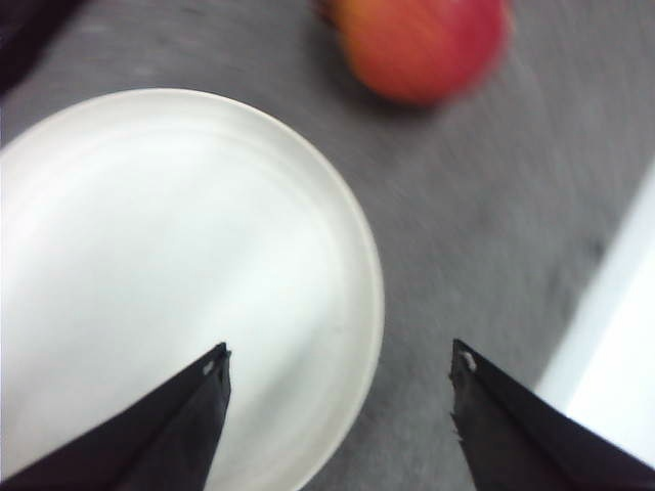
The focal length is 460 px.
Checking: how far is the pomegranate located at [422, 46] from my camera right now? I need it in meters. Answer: 0.202
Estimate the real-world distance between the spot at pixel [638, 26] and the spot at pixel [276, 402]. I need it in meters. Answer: 0.289
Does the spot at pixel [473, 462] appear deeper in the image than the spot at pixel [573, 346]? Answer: nope
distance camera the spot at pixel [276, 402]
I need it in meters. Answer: 0.220
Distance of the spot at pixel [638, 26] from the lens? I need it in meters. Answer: 0.268
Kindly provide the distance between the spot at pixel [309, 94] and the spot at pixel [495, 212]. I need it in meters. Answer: 0.120
